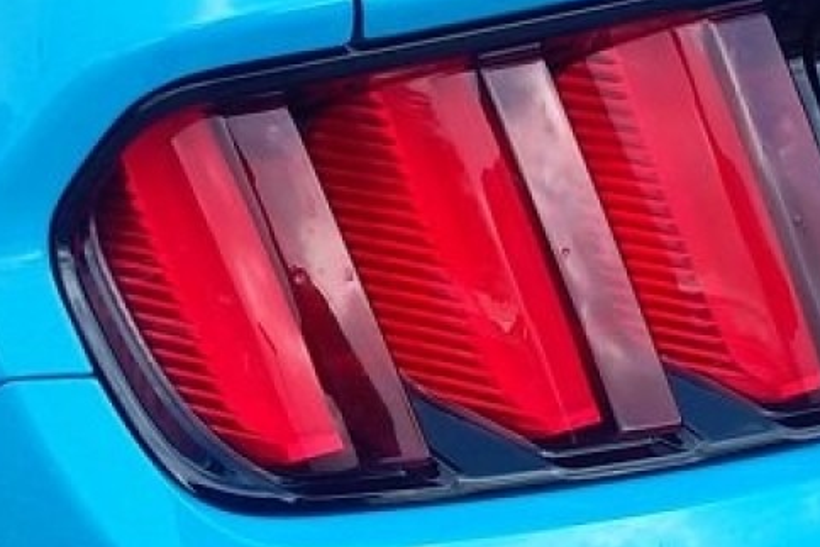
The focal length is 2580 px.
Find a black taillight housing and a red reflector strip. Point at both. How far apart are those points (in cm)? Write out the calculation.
Black taillight housing: at (482, 263), depth ≈ 125.2 cm
Red reflector strip: at (692, 221), depth ≈ 126.6 cm
Offset in the image plane ≈ 10.6 cm
Depth offset = 126.6 - 125.2 = 1.4 cm
Straight-line distance = √(offset in the image plane² + depth offset²) = √(10.6² + 1.4²) = 10.7 cm
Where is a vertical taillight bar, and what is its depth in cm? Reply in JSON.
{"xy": [797, 192], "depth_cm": 127.9}
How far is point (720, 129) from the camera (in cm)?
126.1
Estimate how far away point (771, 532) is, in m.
1.281
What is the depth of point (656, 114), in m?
1.252
